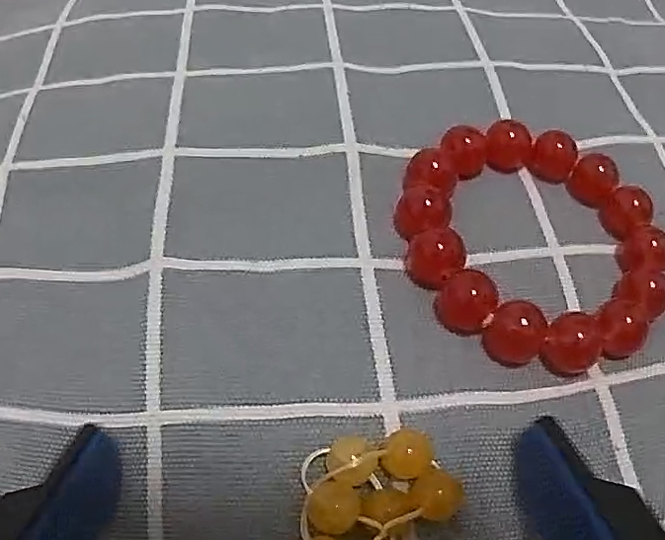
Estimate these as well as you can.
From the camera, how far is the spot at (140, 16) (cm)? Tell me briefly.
The range from the camera to the spot at (140, 16) is 19.8 centimetres.

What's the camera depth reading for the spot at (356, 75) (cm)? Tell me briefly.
The estimated depth of the spot at (356, 75) from the camera is 18.1 centimetres.

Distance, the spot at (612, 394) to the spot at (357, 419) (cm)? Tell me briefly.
The spot at (612, 394) and the spot at (357, 419) are 5.8 centimetres apart.

